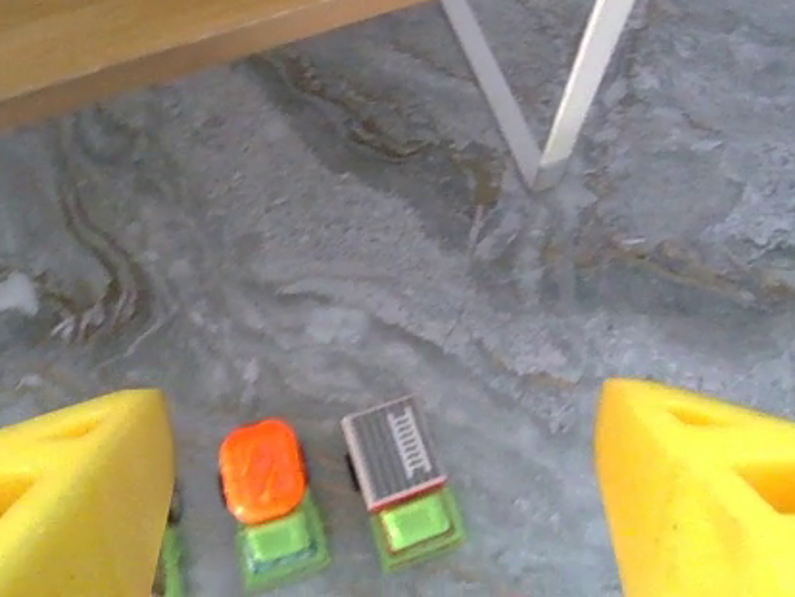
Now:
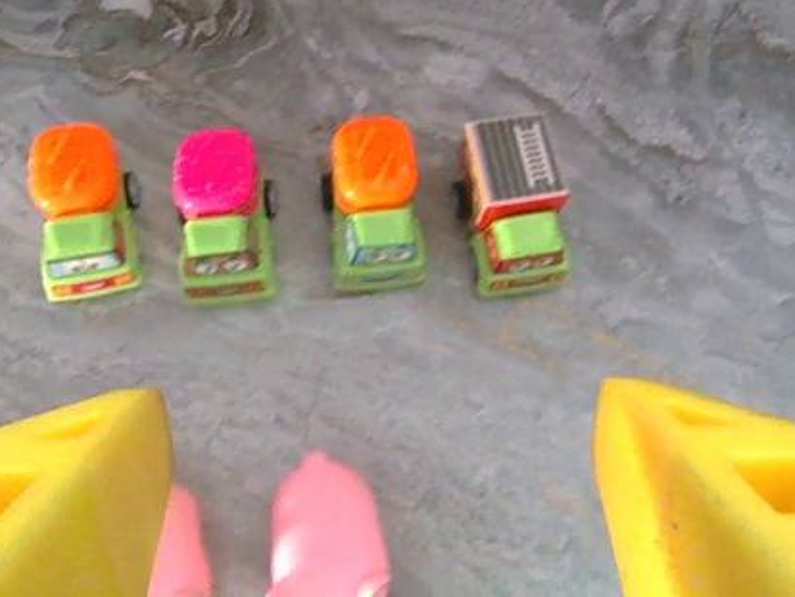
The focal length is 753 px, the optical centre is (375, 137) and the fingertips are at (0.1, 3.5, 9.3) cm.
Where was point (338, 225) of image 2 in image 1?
[239, 532]
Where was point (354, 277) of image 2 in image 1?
[260, 582]
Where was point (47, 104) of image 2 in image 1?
out of view
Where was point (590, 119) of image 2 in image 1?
[470, 356]
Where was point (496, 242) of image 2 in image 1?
[387, 532]
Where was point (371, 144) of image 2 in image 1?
[254, 460]
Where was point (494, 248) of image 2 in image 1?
[387, 537]
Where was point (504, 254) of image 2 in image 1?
[395, 545]
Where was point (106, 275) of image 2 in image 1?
out of view
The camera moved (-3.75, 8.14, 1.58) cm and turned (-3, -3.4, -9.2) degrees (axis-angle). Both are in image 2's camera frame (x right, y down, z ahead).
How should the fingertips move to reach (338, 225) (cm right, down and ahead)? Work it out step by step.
In image 1: (239, 532)
Lens distortion: small
Corrected for the turn = (239, 532) rotated by (3, 3.4, 9.2) degrees = (231, 457)
Disparity in y = 457 - 225 = 232 px
Pixels from centre = 457 - 137 = 320 px
Depth = (focal length * move down - pixels from centre * move ahead) / disparity = (753 * 8.14 - 320 * 1.58) / 232 = (6129.42 - 505.6) / 232 = 5623.82 / 232 = 24.2 cm
Right of the camera = (x - centre x) * depth / focal length = (338 - 375) * 24.2 / 753 = -1.2 cm
Down from the camera = (y - centre y) * depth / focal length = (225 - 137) * 24.2 / 753 = 2.8 cm
Offset = (right, down, depth) - fingertips = (-1.2, 2.8, 24.2) - (0.1, 3.5, 9.3) = (-1.3, -0.7, 14.9) cm
Would the fingertips close on that exact spot? no
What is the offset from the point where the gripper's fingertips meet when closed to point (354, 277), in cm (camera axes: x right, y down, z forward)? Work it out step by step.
In image 1: (260, 582)
Lens distortion: small
Corrected for the turn = (260, 582) rotated by (3, 3.4, 9.2) degrees = (244, 507)
Disparity in y = 507 - 277 = 230 px
Pixels from centre = 507 - 137 = 370 px
Depth = (focal length * move down - pixels from centre * move ahead) / disparity = (753 * 8.14 - 370 * 1.58) / 230 = (6129.42 - 584.6) / 230 = 5544.82 / 230 = 24.1 cm
Right of the camera = (x - centre x) * depth / focal length = (354 - 375) * 24.1 / 753 = -0.7 cm
Down from the camera = (y - centre y) * depth / focal length = (277 - 137) * 24.1 / 753 = 4.5 cm
Offset = (right, down, depth) - fingertips = (-0.7, 4.5, 24.1) - (0.1, 3.5, 9.3) = (-0.8, 1.0, 14.8) cm
Would the fingertips close on that exact spot? no
